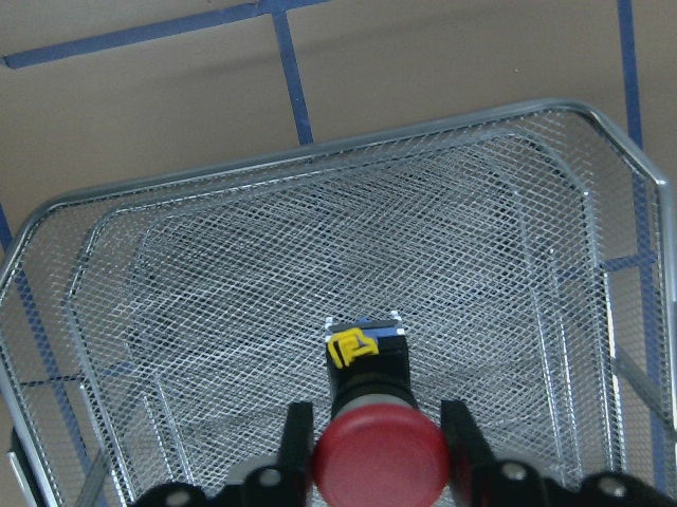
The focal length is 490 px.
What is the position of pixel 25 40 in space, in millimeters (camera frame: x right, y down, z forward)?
(-218, -149, 338)

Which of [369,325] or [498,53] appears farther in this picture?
[498,53]

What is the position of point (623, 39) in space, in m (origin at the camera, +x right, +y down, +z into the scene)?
(0.203, -0.154, 0.349)

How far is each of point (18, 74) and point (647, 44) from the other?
17.59 inches

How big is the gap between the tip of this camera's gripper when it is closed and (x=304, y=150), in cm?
11.1

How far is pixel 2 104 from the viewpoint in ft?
1.137

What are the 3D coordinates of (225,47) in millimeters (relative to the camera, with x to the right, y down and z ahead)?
(-80, -146, 343)

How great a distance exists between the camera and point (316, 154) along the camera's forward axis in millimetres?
200

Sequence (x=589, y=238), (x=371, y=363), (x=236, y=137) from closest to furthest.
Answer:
(x=371, y=363) < (x=589, y=238) < (x=236, y=137)

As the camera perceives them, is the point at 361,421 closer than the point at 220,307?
Yes

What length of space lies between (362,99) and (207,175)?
0.602 feet

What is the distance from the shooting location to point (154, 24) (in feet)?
1.112

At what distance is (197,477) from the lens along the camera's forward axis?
1.128ft

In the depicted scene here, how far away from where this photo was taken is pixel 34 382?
385mm

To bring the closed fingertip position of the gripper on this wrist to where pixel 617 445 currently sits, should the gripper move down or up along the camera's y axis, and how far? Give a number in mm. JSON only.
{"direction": "down", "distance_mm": 41}

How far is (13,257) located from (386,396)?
6.28 inches

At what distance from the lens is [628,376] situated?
0.239 meters

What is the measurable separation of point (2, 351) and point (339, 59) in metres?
0.269

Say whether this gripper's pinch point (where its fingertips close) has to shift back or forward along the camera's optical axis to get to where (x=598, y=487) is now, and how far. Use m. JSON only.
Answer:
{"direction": "back", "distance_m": 0.057}

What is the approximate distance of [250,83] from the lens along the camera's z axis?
348 millimetres

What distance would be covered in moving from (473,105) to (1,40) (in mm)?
334

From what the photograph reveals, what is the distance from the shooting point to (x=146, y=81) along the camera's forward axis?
0.346 meters

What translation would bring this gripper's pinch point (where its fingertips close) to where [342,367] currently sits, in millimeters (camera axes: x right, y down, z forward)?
(-11, -18, 13)

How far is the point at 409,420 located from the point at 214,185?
0.129m

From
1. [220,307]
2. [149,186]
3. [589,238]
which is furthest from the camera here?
[220,307]

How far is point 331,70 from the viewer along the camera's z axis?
0.348m
